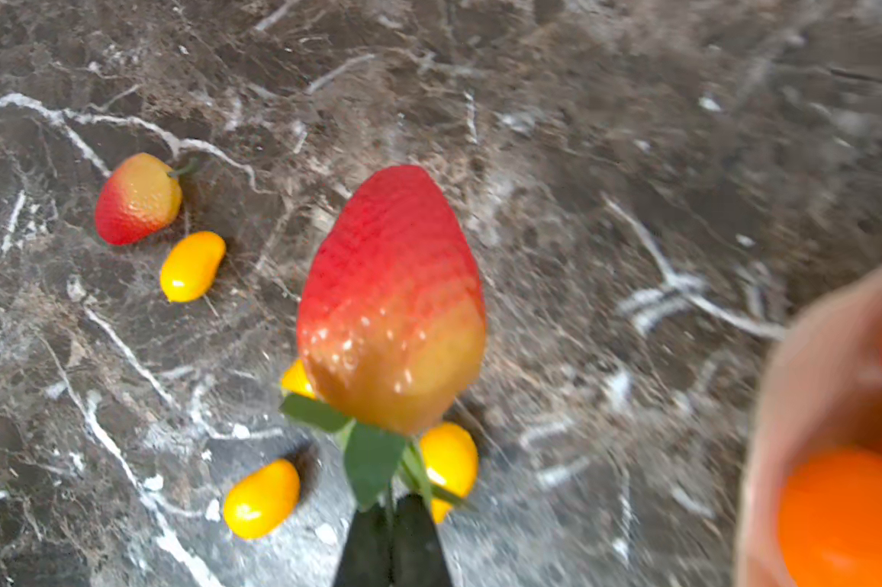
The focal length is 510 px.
the depth move for the fruit bowl near <828, 407> to reach the strawberry near <391, 315>, relative to the camera, is closer
For the strawberry near <391, 315> to get to the fruit bowl near <828, 407>, it must be dragged across the image to the right.
